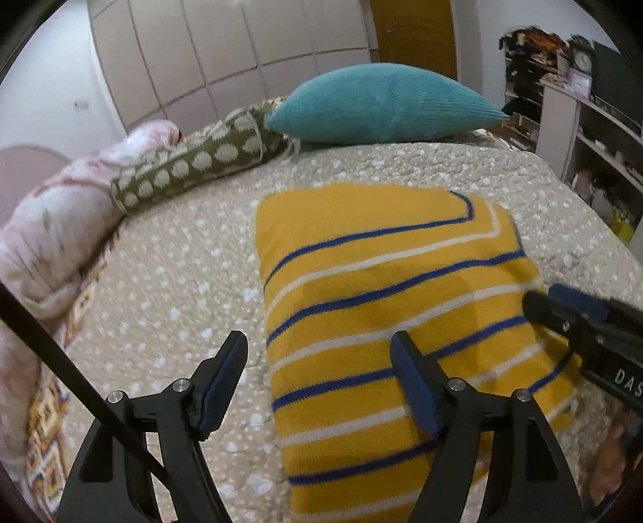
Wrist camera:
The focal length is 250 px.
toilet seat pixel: not in this picture
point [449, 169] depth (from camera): 30.1 centimeters
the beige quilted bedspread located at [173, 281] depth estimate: 27.6 centimeters
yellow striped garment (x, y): [385, 322]
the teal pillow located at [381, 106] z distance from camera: 32.6 centimeters
